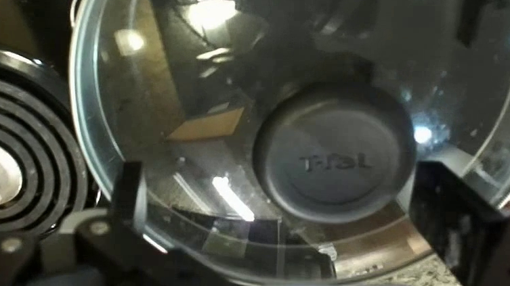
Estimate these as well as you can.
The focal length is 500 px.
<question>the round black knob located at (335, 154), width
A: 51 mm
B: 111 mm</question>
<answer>A: 51 mm</answer>
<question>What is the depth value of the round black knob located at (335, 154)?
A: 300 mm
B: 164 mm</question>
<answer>B: 164 mm</answer>
